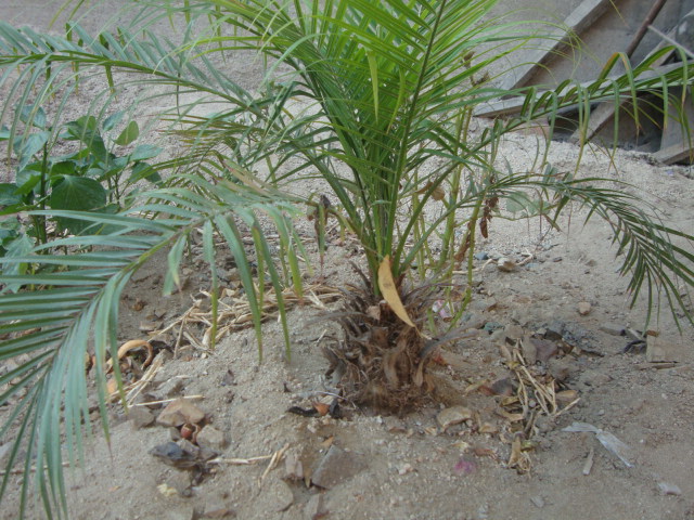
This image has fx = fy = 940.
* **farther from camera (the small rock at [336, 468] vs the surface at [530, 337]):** surface at [530, 337]
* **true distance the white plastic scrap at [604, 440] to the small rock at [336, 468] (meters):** 0.37
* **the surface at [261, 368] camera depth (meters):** 1.34
